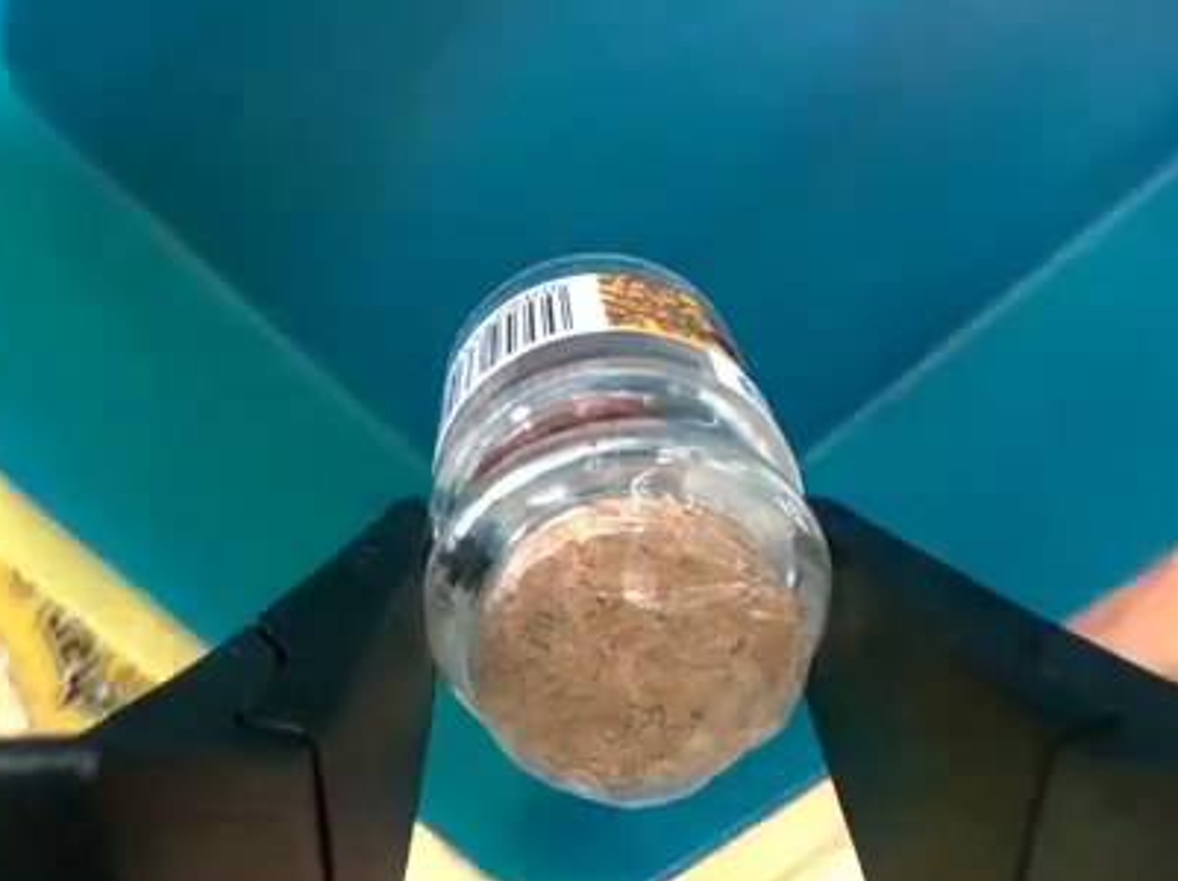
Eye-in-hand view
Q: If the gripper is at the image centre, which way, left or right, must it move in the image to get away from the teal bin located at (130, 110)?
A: right
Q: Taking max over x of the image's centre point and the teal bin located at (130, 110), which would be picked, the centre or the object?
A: the centre
